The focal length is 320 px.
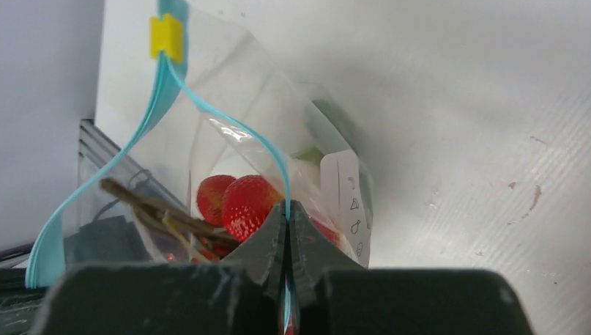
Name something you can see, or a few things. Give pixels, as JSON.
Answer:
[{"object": "white label", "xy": [350, 203]}]

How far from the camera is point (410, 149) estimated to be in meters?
0.273

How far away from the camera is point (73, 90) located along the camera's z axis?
570 mm

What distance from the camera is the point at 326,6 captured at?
0.289 metres

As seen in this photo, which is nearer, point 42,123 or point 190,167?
point 190,167

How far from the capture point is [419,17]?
25.0 cm

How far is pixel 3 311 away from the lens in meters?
0.121

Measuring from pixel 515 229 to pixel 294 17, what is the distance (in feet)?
0.875

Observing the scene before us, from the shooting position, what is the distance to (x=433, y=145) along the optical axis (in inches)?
10.32

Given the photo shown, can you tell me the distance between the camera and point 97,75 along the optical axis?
1.913 ft

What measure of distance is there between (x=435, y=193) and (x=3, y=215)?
30.08 inches

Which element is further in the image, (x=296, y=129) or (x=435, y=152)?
(x=296, y=129)

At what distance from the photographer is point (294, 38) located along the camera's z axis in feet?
1.026

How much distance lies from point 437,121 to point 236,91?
0.212 meters

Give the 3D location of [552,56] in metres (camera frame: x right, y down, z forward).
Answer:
(0.171, -0.074, 0.212)

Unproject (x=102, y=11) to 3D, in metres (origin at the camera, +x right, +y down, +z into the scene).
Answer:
(-0.338, -0.272, 0.537)

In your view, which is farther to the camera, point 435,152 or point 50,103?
point 50,103

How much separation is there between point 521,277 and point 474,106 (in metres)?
0.137
